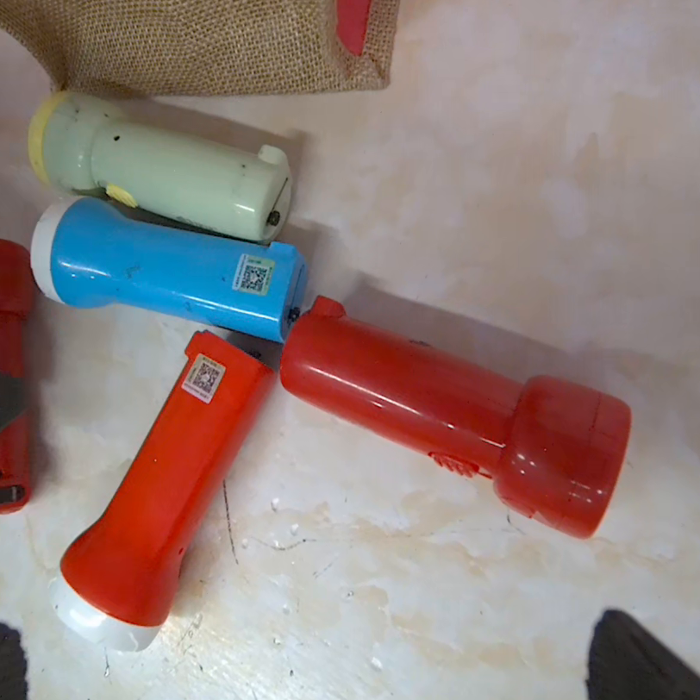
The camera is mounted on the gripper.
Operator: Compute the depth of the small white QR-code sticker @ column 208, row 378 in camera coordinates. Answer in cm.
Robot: 23.6 centimeters
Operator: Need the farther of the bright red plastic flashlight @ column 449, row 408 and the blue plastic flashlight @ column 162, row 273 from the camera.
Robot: the blue plastic flashlight
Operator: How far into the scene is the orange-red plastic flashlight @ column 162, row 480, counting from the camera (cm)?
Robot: 23.0 centimeters
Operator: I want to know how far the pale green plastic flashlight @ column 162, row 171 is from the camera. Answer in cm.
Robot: 25.5 centimeters
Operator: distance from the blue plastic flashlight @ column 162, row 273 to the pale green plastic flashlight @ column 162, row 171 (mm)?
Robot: 44 millimeters
